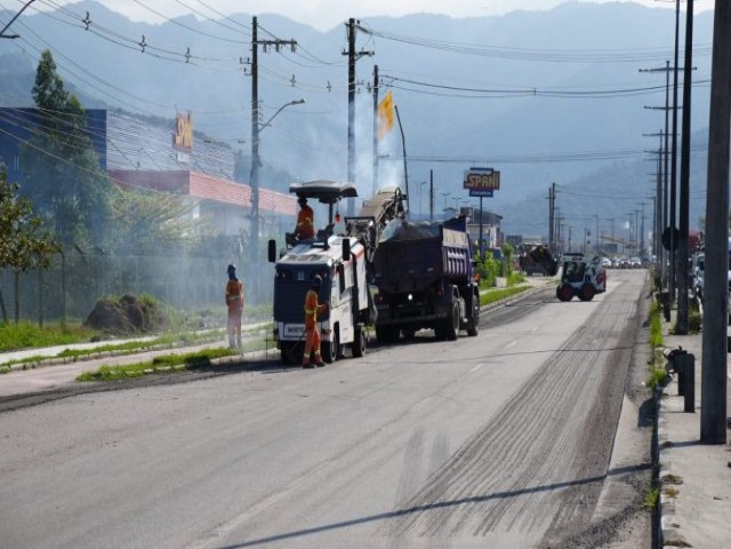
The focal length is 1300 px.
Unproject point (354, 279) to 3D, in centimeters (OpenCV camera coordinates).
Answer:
(-25, 12, 2966)

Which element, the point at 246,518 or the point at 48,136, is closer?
the point at 246,518

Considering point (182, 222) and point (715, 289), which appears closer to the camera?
point (715, 289)

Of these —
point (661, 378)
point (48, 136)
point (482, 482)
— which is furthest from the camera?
point (48, 136)

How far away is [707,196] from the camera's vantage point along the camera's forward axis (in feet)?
46.3

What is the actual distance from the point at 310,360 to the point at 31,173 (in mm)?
46913

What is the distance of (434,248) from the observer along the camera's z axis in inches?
1358

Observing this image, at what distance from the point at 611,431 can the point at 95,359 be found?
15.4m

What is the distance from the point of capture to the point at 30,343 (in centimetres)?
3094

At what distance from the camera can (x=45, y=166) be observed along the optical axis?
69.9 metres

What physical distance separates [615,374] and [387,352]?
25.0 feet

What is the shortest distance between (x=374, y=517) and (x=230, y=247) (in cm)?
6798

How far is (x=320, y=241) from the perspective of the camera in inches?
1137

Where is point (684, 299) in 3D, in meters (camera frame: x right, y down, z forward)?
(8.61, 0.66, 35.03)

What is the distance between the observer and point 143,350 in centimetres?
3152

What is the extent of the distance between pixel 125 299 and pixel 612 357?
616 inches

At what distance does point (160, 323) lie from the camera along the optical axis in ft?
128

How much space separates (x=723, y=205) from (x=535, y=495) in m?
4.47

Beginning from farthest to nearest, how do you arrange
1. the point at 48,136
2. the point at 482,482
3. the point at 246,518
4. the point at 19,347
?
the point at 48,136, the point at 19,347, the point at 482,482, the point at 246,518

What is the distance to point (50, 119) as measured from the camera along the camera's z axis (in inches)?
2657

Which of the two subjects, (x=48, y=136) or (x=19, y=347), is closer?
(x=19, y=347)

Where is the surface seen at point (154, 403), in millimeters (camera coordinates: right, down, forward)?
(-3097, 1888, 19078)

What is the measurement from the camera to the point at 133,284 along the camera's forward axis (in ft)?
150
